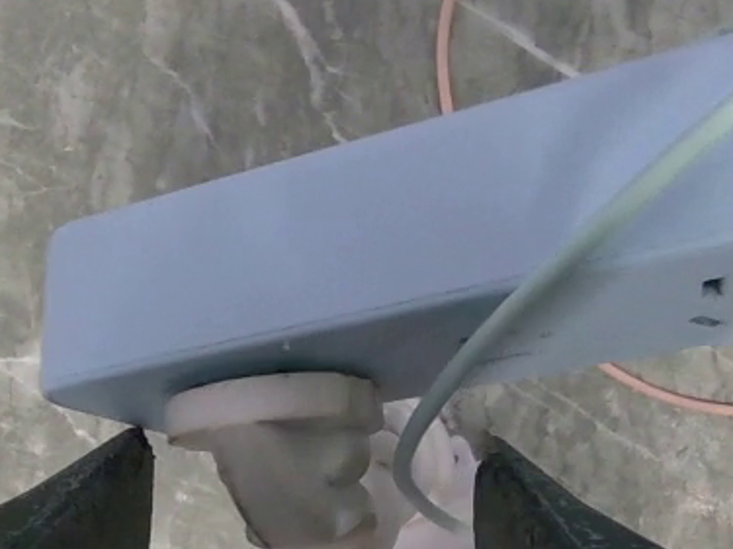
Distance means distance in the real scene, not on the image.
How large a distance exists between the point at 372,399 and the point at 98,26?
6.38 inches

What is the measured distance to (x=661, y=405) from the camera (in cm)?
23.9

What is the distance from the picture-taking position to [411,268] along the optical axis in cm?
10.4

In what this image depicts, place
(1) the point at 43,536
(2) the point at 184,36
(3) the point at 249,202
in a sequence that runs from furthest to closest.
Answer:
(2) the point at 184,36, (3) the point at 249,202, (1) the point at 43,536

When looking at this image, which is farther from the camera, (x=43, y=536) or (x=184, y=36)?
(x=184, y=36)

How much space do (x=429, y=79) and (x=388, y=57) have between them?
0.041ft

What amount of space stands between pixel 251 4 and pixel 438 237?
6.01 inches

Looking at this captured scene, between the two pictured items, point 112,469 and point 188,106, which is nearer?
point 112,469

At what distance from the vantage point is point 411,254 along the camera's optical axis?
10.4cm

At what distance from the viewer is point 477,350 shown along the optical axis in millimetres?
109

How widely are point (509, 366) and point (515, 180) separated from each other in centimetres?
3.2

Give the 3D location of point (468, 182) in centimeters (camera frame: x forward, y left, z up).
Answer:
(10.5, -1.2, 1.1)

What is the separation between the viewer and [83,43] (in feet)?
0.775

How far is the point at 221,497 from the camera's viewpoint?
24.4 centimetres

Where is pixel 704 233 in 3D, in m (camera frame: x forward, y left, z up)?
(0.093, -0.037, 0.004)

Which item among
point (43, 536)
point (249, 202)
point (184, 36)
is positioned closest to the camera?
point (43, 536)

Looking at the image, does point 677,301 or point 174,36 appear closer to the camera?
point 677,301

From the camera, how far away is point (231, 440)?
4.49 inches

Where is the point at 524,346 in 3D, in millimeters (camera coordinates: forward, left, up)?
(115, -21, -10)

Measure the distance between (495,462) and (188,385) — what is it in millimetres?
48

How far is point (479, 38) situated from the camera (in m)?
0.234

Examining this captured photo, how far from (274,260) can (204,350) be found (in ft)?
0.049

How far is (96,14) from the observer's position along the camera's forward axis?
0.773ft
